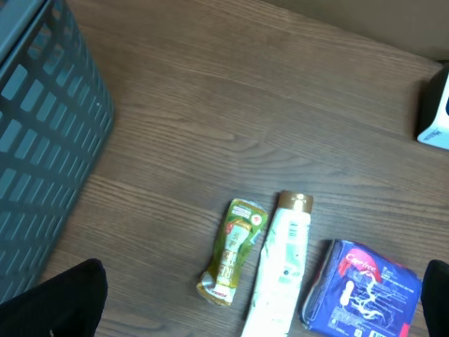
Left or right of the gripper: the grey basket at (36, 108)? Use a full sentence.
The side of the gripper that the grey basket is on is the left.

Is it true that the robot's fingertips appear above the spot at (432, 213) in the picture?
No.

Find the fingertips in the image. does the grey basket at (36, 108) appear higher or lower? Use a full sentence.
In the image, the grey basket at (36, 108) appears higher than the fingertips.

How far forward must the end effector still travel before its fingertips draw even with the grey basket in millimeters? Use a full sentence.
The remaining forward travel before the fingers are even with the grey basket is 180 millimetres.

